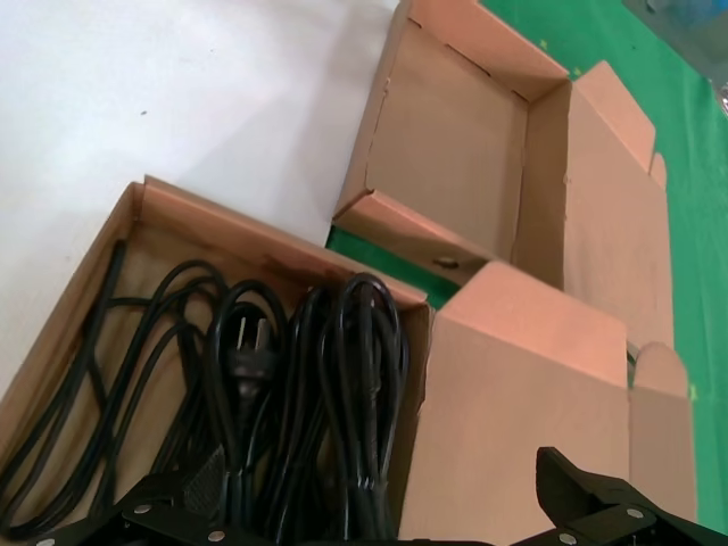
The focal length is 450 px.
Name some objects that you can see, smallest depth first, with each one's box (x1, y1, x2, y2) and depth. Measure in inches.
1. black power cable: [0, 242, 408, 544]; 9.5 in
2. brown cardboard box: [0, 181, 694, 544]; 11.8 in
3. brown cardboard box: [334, 0, 673, 347]; 16.7 in

